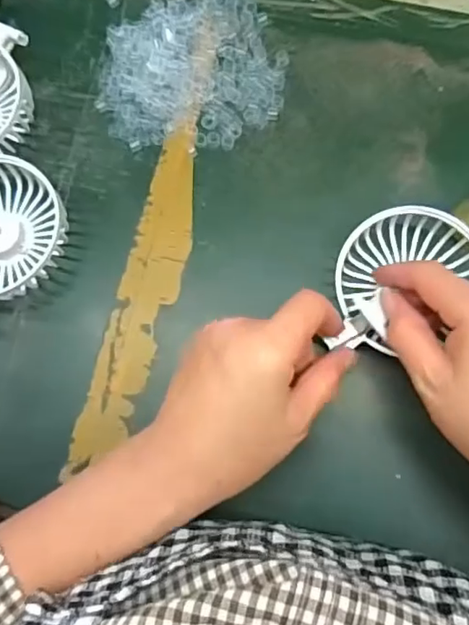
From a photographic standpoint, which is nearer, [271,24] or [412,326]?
[412,326]

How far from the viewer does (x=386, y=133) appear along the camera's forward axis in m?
0.37

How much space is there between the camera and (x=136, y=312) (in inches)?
14.09

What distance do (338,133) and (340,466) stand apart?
8.75 inches

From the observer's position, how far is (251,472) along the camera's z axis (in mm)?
270

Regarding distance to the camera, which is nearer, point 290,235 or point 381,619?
point 381,619

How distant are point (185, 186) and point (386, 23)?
18.4cm

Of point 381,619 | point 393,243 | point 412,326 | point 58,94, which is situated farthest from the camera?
point 58,94

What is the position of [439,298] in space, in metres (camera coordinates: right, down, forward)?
(0.101, -0.007, 0.263)

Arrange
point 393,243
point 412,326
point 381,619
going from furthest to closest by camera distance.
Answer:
point 393,243 → point 412,326 → point 381,619

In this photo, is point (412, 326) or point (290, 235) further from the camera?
point (290, 235)

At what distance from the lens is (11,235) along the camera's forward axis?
0.36 metres

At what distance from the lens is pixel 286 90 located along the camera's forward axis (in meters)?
0.37

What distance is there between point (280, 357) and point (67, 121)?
0.24m

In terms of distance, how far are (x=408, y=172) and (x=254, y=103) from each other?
0.12 metres

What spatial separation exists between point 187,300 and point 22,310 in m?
0.11

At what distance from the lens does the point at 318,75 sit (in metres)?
0.37

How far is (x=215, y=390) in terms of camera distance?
0.26m

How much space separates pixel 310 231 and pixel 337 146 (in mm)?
65

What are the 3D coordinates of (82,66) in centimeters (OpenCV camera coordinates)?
(-10.7, -17.5, 38.6)

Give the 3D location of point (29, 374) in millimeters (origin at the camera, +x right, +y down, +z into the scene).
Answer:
(-135, 40, 378)

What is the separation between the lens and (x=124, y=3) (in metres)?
0.39

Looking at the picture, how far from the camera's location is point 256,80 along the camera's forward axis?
14.67 inches
